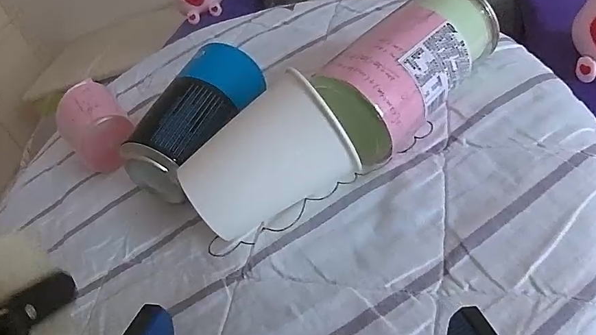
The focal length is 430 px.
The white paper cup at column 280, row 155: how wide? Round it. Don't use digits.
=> six centimetres
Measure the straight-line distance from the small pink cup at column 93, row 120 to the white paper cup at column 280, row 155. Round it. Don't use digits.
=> twenty centimetres
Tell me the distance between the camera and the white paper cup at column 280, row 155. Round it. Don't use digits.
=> twenty-two centimetres
